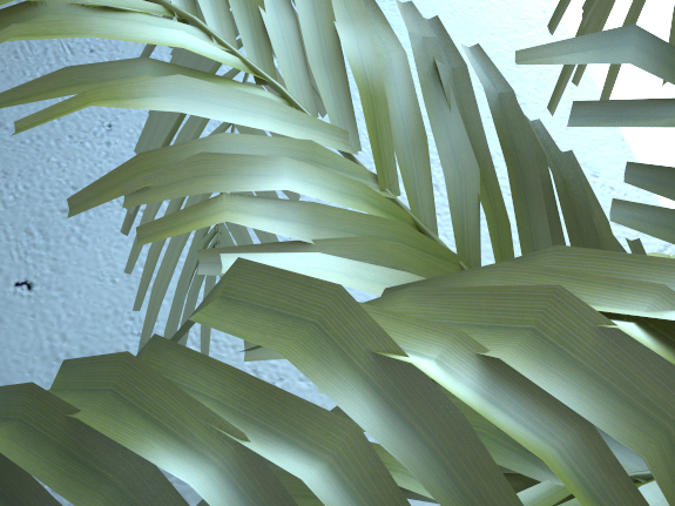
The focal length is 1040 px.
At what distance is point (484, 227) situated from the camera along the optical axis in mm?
1113

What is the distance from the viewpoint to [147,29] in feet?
1.11

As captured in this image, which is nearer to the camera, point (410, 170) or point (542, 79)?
point (410, 170)

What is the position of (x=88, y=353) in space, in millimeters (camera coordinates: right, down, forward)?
(-220, 89, 930)

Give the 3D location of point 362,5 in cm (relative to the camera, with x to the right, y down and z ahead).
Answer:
(1, -8, 35)

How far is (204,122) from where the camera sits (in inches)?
26.5

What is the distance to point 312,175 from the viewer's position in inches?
12.8

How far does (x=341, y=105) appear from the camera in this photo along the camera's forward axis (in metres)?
0.35

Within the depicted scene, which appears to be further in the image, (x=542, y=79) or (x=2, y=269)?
(x=542, y=79)

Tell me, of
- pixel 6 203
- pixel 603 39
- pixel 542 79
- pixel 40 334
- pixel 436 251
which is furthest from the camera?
pixel 542 79

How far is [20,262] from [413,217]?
28.1 inches

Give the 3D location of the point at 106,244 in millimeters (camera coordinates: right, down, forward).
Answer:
(-223, -8, 1013)

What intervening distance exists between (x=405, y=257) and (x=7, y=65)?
3.06 ft

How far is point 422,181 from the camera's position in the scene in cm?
35

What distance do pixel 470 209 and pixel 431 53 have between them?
60 mm

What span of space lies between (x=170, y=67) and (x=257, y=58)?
0.03 meters

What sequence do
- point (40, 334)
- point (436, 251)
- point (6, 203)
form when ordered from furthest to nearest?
point (6, 203) → point (40, 334) → point (436, 251)

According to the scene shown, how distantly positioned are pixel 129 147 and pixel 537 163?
2.64 ft

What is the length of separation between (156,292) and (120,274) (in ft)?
0.79

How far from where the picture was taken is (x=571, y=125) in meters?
0.32

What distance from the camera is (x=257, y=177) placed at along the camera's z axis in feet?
1.05

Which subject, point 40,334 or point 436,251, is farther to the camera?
point 40,334

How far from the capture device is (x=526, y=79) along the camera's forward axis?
1292mm
